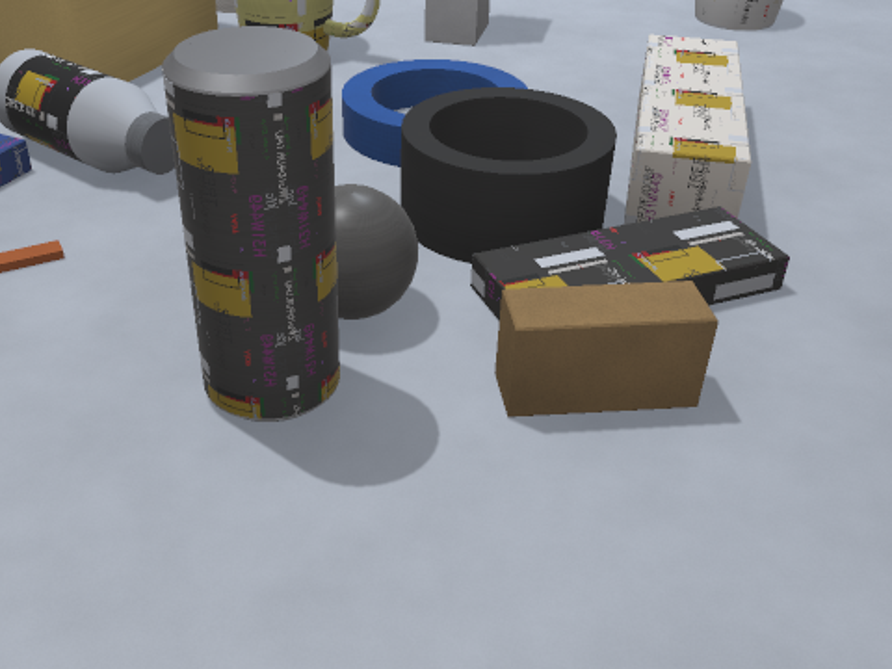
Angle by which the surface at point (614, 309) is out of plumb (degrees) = 90
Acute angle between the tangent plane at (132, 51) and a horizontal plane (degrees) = 90
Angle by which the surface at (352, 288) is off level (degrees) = 89
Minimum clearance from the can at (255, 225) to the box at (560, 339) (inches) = 2.4
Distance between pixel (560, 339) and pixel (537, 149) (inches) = 7.5
